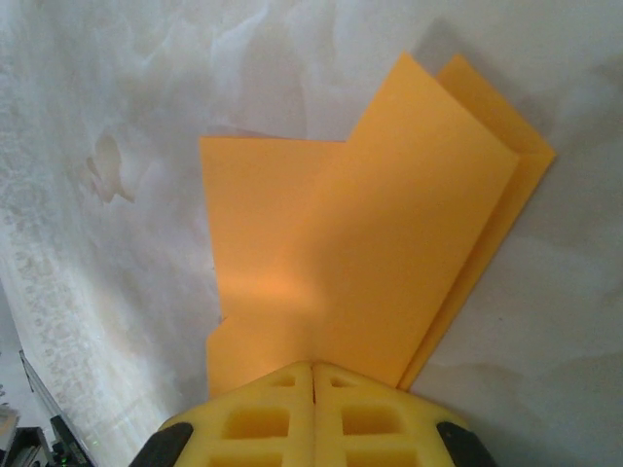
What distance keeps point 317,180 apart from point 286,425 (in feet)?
0.153

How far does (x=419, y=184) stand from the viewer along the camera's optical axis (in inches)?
2.38

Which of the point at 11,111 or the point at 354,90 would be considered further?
the point at 11,111

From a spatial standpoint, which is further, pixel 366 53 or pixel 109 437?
pixel 109 437

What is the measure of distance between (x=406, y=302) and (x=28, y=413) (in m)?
0.805

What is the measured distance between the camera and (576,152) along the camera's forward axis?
0.046 metres

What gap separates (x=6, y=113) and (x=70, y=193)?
11.4 cm

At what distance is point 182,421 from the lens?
2.53 inches

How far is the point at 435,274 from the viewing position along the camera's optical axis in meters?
0.063

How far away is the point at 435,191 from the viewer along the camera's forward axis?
2.32 inches

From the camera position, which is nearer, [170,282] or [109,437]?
[170,282]

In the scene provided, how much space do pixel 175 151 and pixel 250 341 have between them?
0.196 feet

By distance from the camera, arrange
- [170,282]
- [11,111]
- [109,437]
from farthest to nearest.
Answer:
[109,437]
[11,111]
[170,282]

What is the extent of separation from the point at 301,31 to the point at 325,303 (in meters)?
0.054

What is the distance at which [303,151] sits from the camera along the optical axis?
7.7 centimetres

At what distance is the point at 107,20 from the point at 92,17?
1.2cm

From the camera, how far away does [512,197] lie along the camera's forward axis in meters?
0.052

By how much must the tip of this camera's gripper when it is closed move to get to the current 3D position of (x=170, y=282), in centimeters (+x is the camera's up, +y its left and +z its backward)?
(1.9, 5.2, -4.6)

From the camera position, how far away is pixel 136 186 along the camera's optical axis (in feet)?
0.454

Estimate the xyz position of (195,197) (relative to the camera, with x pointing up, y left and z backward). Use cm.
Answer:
(1.2, 3.4, -11.1)

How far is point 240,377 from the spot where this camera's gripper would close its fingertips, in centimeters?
3.7

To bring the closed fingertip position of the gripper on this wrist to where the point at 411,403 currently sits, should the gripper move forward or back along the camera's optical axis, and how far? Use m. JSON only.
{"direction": "back", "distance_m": 0.023}

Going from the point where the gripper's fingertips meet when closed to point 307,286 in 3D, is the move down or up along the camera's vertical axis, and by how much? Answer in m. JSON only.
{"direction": "up", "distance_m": 0.024}

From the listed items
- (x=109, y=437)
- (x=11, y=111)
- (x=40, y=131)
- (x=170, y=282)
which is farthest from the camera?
(x=109, y=437)

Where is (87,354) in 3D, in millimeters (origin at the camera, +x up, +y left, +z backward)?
(-84, 161, -271)

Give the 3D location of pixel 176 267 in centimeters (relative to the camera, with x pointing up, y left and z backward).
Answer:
(-1.0, 4.7, -13.2)

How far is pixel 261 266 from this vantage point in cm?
9.6
